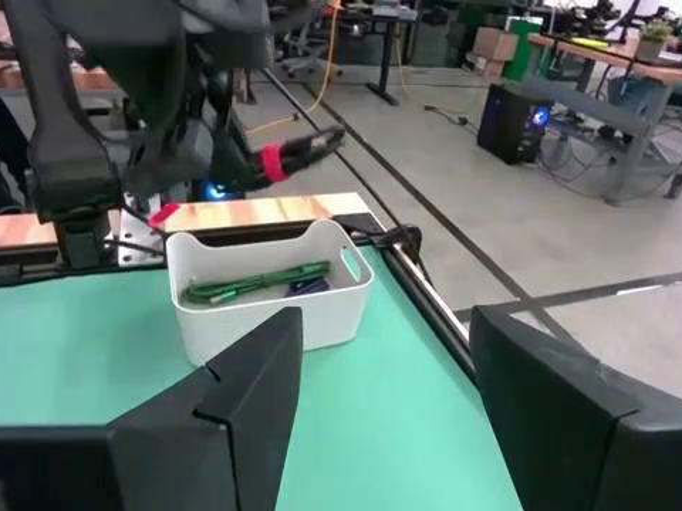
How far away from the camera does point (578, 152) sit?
3.478 meters

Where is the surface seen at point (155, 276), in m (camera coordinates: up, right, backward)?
(-0.025, -0.223, -0.554)

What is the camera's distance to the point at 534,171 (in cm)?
333.7

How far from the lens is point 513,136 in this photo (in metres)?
3.333

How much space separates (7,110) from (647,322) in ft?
8.498

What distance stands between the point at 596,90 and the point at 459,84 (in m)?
2.182

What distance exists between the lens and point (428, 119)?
4145 mm

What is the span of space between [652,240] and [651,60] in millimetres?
1094

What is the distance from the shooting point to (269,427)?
7.4 cm

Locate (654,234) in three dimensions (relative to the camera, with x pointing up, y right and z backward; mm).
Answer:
(123, 1868, -2641)

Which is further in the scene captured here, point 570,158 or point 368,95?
point 368,95

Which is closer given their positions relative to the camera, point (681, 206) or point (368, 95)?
point (681, 206)

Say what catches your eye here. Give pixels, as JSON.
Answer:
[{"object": "white bin", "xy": [274, 290]}]

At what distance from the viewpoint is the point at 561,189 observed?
3.081 m

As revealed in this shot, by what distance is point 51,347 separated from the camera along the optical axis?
0.450 meters

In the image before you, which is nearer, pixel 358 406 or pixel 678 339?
pixel 358 406

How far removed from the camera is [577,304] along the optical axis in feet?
6.594

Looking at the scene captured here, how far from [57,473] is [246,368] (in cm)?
3.9
